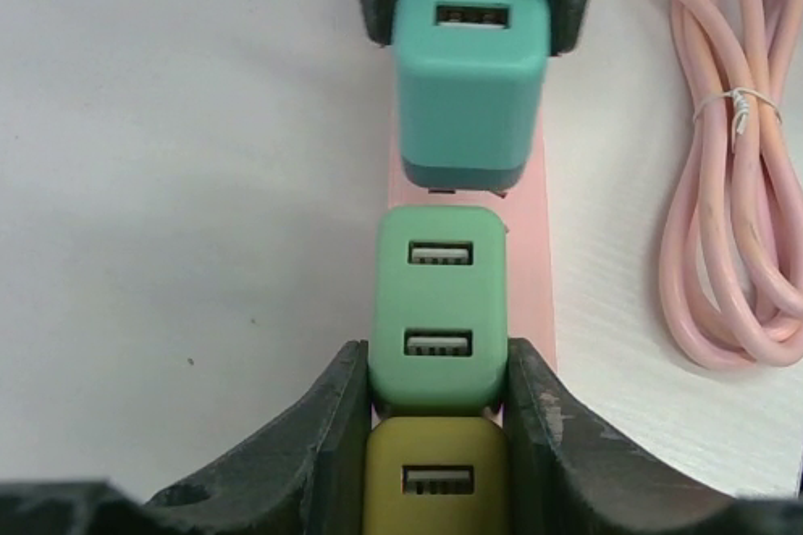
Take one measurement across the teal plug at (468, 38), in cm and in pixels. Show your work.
Actual span ~ 2.5 cm
Endpoints: (393, 38), (550, 38)
Span in the image = 550 - 393 = 157 px
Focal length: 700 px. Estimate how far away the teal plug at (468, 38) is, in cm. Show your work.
Depth = focal length * actual span / span in the image = 700 * 2.5 / 157 = 11.1 cm
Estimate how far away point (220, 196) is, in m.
0.220
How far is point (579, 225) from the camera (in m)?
0.223
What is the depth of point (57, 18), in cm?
24.6
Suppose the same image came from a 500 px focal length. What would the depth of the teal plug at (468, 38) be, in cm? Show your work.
Depth = focal length * actual span / span in the image = 500 * 2.5 / 157 = 8.0 cm
